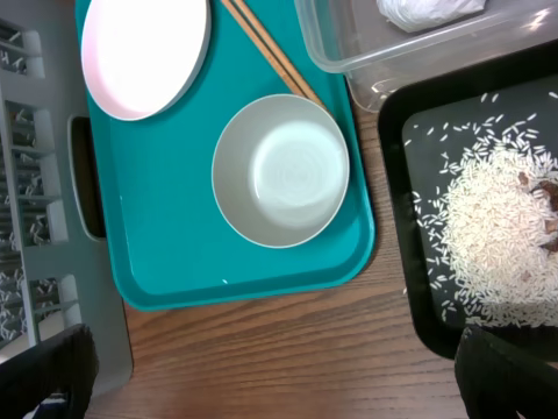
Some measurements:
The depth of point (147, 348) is 432 millimeters.
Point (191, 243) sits 396 millimeters from the camera.
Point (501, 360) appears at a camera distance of 77 millimeters.
